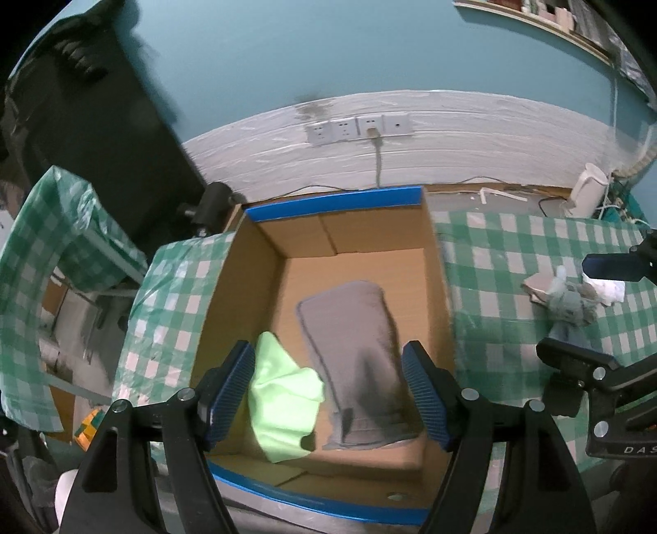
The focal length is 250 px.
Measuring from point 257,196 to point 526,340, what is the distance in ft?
3.421

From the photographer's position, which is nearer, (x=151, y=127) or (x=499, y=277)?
(x=499, y=277)

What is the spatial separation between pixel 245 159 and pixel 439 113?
70.7 cm

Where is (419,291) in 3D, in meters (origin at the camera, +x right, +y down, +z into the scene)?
(0.118, 0.019, 0.306)

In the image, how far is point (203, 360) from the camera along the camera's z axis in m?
0.224

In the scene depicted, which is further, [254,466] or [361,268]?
[361,268]

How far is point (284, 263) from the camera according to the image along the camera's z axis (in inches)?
15.27

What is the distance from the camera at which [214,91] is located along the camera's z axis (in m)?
0.599

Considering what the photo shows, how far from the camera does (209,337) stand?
238mm

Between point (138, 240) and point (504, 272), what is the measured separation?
3.024ft

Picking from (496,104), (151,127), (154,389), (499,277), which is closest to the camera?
(499,277)

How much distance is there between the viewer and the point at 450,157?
74.6 centimetres

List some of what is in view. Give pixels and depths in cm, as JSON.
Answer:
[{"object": "checked tabletop", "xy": [513, 263], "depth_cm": 29.1}]

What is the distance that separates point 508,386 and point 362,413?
17.8 centimetres

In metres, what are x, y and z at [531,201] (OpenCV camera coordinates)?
(0.839, -0.308, 0.748)

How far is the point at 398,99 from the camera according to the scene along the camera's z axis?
60.3 centimetres

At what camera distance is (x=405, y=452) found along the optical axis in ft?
0.698

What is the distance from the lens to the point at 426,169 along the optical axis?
81.5cm
